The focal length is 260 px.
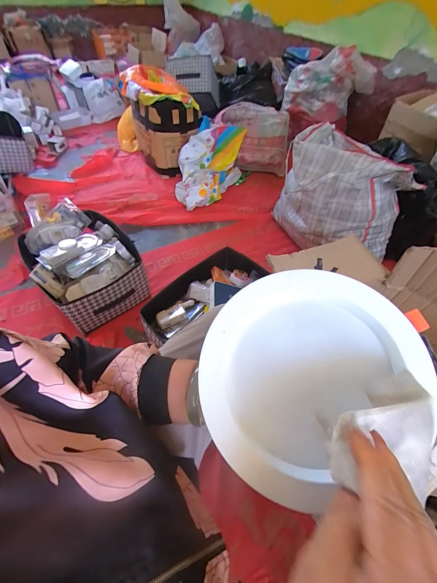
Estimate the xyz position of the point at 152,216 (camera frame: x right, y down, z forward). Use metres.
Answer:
(-0.352, -0.396, 1.397)

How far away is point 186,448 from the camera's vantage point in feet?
1.324

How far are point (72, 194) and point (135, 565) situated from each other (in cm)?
176.4

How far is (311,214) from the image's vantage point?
39.18 inches

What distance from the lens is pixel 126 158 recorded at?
1.867m

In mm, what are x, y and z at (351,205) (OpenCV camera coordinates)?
(463, -298, 917)

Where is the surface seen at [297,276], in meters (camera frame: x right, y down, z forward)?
(0.072, -0.014, 0.242)

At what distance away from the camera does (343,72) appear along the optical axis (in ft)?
5.151

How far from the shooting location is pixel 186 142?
1489 millimetres

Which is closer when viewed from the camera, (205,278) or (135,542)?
(135,542)

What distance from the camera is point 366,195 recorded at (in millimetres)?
899

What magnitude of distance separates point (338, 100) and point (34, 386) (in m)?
2.101

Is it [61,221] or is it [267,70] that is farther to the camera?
[267,70]

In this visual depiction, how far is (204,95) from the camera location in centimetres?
170.3

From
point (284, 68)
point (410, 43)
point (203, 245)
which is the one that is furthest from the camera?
point (284, 68)

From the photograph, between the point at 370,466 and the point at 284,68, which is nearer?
the point at 370,466

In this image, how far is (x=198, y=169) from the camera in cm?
159.0

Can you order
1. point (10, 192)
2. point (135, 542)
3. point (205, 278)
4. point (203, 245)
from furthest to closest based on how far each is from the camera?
1. point (10, 192)
2. point (203, 245)
3. point (205, 278)
4. point (135, 542)

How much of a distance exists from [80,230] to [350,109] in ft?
6.887

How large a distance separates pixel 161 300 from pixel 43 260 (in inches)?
17.18

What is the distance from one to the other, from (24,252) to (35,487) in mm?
1033

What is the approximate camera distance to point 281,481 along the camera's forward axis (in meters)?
0.195

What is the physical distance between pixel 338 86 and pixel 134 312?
5.689ft
